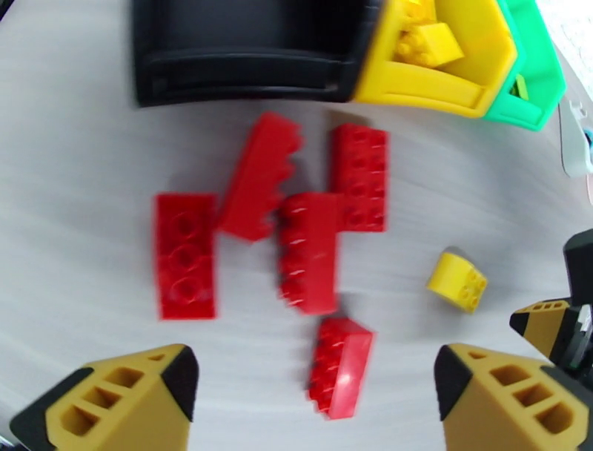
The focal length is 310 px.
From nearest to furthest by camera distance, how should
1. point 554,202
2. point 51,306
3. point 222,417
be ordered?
point 51,306 → point 222,417 → point 554,202

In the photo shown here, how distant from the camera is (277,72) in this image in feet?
0.47

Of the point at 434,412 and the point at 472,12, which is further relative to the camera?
the point at 434,412

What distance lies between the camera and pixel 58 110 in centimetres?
13.1

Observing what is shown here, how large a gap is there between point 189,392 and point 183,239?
8.0 centimetres

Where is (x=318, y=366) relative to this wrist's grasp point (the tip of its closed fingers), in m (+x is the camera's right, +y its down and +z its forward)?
(0.005, 0.048, 0.098)

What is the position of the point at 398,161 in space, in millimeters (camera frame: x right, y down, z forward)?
(67, -42, 219)

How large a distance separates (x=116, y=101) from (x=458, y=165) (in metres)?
0.26

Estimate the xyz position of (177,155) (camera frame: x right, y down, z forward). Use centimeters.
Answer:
(-7.3, -3.6, 16.3)

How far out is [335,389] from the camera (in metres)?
0.17

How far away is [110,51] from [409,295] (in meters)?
0.27

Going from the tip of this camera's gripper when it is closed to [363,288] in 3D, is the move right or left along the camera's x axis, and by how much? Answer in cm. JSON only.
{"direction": "right", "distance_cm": 3.6}

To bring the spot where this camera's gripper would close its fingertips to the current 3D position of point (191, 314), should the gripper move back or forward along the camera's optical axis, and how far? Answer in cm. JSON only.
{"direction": "forward", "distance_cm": 5.8}

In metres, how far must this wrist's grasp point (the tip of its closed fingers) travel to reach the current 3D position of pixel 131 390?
0.06

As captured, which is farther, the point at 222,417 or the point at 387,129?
the point at 387,129

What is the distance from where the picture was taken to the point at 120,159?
15.0 cm

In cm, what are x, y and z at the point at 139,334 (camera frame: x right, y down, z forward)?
(-9.8, 6.8, 15.3)

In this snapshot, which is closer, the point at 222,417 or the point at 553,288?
the point at 222,417

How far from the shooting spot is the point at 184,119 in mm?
164

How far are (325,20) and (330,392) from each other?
23.0cm

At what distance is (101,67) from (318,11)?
146 millimetres

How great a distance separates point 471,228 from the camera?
251mm

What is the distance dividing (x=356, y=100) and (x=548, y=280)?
382 millimetres

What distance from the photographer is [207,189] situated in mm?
170

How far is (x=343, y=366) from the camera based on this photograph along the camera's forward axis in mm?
167

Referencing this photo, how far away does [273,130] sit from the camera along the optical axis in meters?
0.15

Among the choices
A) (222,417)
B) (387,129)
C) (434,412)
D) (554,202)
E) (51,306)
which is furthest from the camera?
(554,202)
